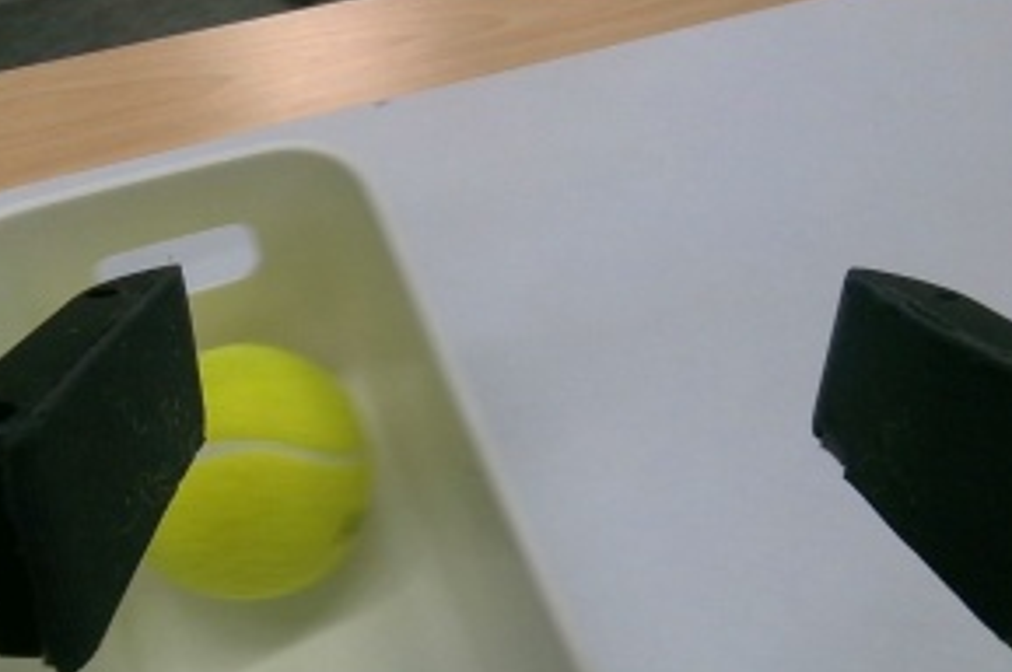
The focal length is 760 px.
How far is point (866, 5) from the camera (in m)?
0.393
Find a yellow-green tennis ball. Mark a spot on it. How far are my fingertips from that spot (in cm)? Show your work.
Where the fingertips would meet: at (495, 341), depth ≈ 10.8 cm
Yellow-green tennis ball: at (264, 516), depth ≈ 18.3 cm
Forward = object depth - fingertip depth = 18.3 - 10.8 = 7.5 cm
Right of the fingertips ≈ -5.2 cm
Down from the fingertips ≈ 3.9 cm
Distance = sqrt(forward^2 + right^2 + down^2) = sqrt(7.5^2 + (-5.2)^2 + 3.9^2) = 9.9 cm
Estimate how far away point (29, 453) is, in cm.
6.6
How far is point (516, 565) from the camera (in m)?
0.145
